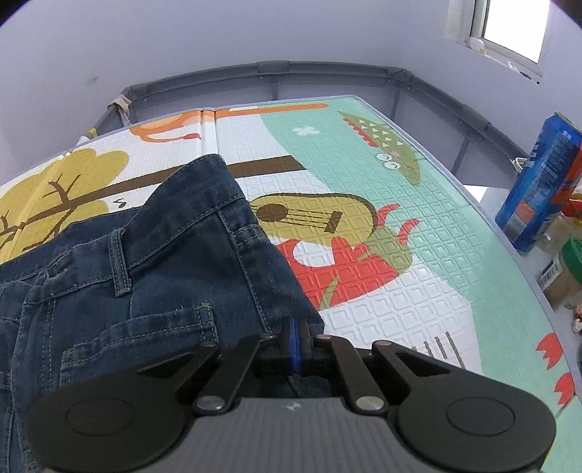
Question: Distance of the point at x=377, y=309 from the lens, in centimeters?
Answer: About 19.6 cm.

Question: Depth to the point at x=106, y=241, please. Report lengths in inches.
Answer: That's 7.7 in.

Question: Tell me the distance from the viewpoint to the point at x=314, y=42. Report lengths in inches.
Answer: Roughly 43.1 in from the viewpoint.

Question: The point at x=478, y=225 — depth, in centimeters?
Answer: The point at x=478, y=225 sits about 25.6 cm away.

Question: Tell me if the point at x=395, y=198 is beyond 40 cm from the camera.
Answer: No.

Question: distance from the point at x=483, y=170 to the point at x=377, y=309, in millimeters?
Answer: My estimate is 1125 mm.

